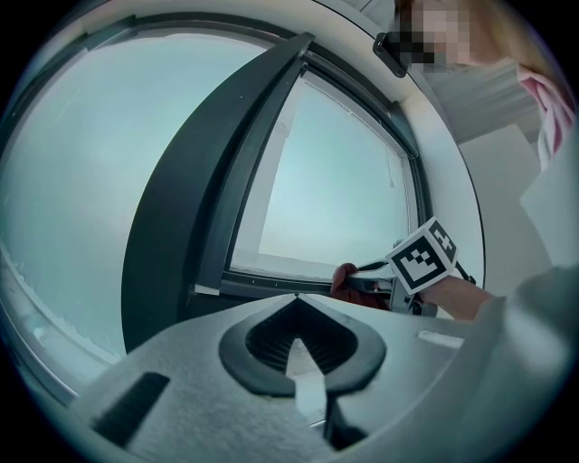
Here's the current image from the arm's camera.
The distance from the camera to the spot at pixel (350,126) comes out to 19.0 inches.
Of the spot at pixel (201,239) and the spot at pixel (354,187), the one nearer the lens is the spot at pixel (201,239).
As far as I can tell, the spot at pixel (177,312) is 4.3 inches from the camera.
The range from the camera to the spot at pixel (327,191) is 14.4 inches.
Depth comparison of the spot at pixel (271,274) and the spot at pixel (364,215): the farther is the spot at pixel (364,215).
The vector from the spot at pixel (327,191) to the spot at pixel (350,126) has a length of 15.4 inches.
